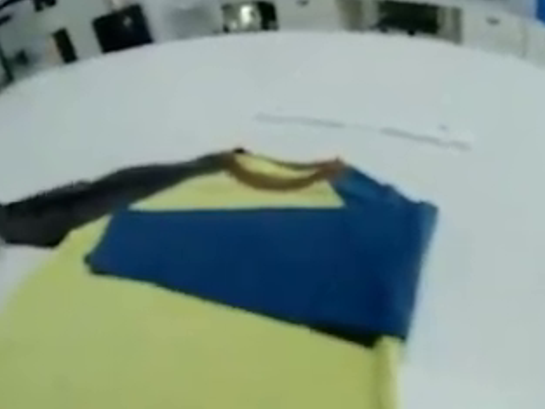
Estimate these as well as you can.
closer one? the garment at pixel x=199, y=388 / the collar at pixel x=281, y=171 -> The garment
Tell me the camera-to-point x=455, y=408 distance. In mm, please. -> 182 mm
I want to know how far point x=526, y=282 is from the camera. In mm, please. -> 249 mm
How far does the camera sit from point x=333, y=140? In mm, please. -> 454 mm
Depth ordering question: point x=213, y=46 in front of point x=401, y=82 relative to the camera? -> No
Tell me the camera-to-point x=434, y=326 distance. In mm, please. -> 233 mm
